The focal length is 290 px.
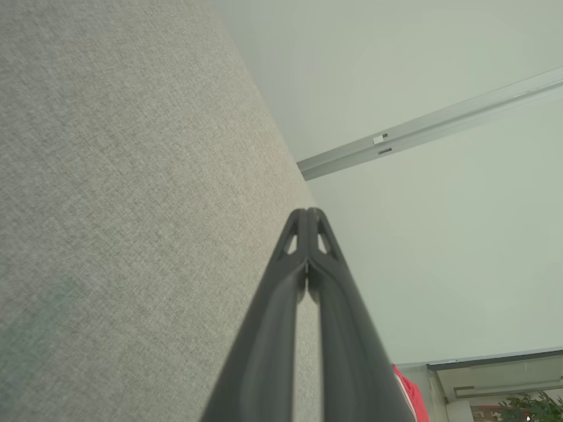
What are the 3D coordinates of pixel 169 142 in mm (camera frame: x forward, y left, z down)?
(202, 77, -47)

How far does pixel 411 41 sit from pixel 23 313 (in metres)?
0.647

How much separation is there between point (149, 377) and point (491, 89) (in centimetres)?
71.0

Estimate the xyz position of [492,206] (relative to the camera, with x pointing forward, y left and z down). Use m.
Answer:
(0.703, -0.545, -0.012)

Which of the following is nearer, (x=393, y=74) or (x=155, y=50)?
(x=155, y=50)

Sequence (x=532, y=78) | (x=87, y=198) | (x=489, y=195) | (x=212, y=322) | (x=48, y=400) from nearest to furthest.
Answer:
(x=48, y=400), (x=87, y=198), (x=212, y=322), (x=532, y=78), (x=489, y=195)

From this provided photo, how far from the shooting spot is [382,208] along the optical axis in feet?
2.588

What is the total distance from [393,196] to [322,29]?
44.0cm

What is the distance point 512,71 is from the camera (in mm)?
513

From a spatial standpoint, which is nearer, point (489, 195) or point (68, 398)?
point (68, 398)

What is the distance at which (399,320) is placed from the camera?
1.076 meters

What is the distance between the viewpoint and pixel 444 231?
0.782 metres

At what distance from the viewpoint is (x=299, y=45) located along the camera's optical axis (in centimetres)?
58.2

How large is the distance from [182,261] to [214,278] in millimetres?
30

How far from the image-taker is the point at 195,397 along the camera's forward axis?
0.560 feet

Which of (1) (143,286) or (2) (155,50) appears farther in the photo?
(2) (155,50)

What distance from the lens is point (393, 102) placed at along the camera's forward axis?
60.1cm

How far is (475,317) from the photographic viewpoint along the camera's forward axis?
0.969 metres

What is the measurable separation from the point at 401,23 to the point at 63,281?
622 millimetres

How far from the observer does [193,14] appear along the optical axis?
0.904ft

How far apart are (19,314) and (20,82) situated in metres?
0.102

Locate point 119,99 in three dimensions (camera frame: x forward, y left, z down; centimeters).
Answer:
(17.5, 9.7, -6.7)

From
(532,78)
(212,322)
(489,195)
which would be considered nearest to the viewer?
(212,322)
